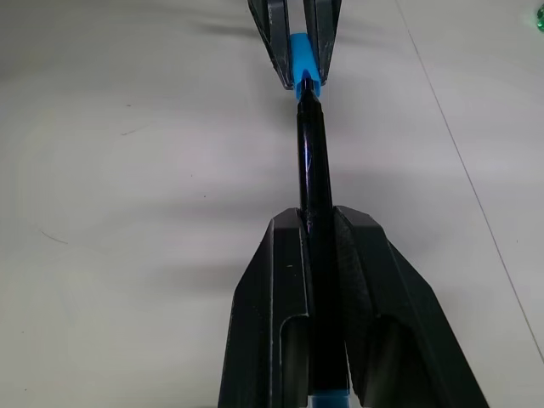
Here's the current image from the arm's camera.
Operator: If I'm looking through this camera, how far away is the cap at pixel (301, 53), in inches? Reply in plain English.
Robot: From the viewpoint of this photo, the cap at pixel (301, 53) is 5.2in away.
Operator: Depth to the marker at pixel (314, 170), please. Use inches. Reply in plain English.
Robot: Along the camera's viewing axis, the marker at pixel (314, 170) is 4.0in out.
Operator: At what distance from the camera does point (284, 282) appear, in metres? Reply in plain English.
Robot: The camera is separated from point (284, 282) by 0.064m.
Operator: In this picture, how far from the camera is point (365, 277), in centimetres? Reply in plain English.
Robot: Measured from the camera, point (365, 277) is 6.3cm away.
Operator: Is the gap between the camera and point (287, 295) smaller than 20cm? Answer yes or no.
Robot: yes
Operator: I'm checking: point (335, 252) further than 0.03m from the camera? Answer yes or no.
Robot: yes
